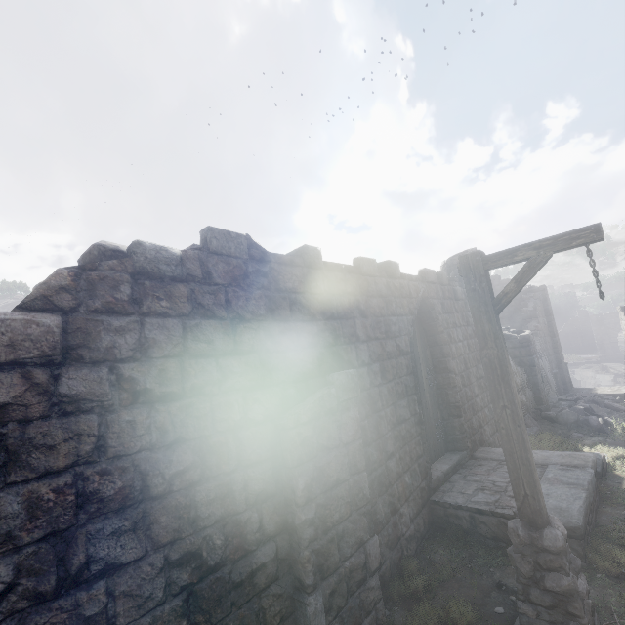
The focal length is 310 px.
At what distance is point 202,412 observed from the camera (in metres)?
3.23

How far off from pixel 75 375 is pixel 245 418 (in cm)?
170

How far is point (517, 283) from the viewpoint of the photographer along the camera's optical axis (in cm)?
405

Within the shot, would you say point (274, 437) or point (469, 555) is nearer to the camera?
point (274, 437)

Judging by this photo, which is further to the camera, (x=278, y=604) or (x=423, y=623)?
(x=423, y=623)

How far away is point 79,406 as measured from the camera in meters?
2.53

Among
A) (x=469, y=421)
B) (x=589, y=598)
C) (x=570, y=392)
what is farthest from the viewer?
(x=570, y=392)

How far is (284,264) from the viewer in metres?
4.52

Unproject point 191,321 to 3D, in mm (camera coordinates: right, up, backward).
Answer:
(-1297, -100, -3359)

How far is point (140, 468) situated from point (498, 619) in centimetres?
494

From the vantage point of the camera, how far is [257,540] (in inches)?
133

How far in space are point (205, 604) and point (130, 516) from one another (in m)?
1.16

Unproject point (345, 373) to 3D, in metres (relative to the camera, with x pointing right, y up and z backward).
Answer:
(0.47, -0.87, -4.47)

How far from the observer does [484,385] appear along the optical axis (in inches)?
383

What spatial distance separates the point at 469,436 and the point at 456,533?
9.32 feet

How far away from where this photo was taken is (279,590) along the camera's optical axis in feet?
11.3

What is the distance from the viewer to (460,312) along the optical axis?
31.4 ft

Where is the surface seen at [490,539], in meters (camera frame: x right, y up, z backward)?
(3.17, -4.03, -5.55)

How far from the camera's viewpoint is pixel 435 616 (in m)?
4.06

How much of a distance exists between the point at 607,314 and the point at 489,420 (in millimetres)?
46444

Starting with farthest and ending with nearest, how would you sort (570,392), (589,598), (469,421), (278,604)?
(570,392), (469,421), (589,598), (278,604)

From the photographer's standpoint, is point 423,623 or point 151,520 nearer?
point 151,520

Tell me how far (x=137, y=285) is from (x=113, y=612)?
2669 mm
